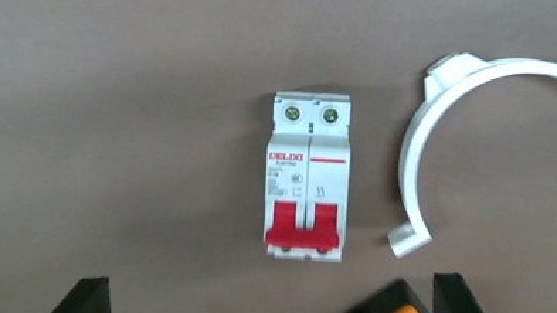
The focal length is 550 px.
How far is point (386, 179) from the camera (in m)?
0.297
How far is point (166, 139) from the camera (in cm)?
30.0
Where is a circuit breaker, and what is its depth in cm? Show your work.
Position in the image: (309, 155)
Opposite edges: (303, 258), (311, 94)
Span in the image = √((311 − 303)² + (258 − 94)²) = 164 px
True span ≈ 7.4 cm
Distance = focal length × true span ÷ span in the image = 550 × 7.4 ÷ 164 = 24.8 cm
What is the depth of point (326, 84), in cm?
29.2
